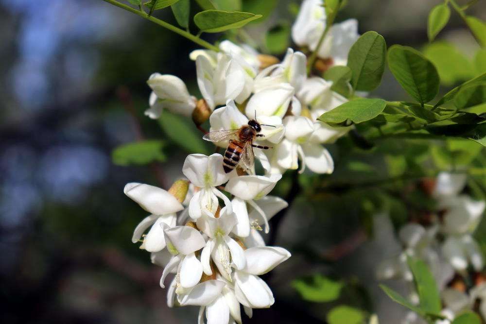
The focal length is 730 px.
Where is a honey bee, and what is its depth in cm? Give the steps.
Location: (238, 144)
Edges: (225, 152), (273, 126)
Size in the image = sqrt((273 - 225)^2 + (152 - 126)^2) = 55 px
Physical size ≈ 1.4 cm
Distance from the camera = focal length * physical size / size in the image = 730 * 1.4 / 55 = 18.6 cm
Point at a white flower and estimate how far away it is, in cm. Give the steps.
Location: (221, 245)
Edges: (221, 210), (227, 280)
Size in the image = sqrt((227 - 221)^2 + (280 - 210)^2) = 70 px
Physical size ≈ 1.7 cm
Distance from the camera = focal length * physical size / size in the image = 730 * 1.7 / 70 = 17.7 cm
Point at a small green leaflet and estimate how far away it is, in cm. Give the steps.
Location: (222, 20)
Edges: (194, 22), (261, 16)
Size in the image = sqrt((261 - 194)^2 + (22 - 16)^2) = 67 px
Physical size ≈ 1.7 cm
Distance from the camera = focal length * physical size / size in the image = 730 * 1.7 / 67 = 18.5 cm
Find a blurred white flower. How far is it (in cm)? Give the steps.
Location: (169, 96)
Edges: (147, 82), (194, 108)
Size in the image = sqrt((194 - 147)^2 + (108 - 82)^2) = 54 px
Physical size ≈ 1.4 cm
Distance from the camera = focal length * physical size / size in the image = 730 * 1.4 / 54 = 18.9 cm
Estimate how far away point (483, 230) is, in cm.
26.3
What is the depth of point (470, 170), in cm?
24.2
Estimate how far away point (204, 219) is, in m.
0.178
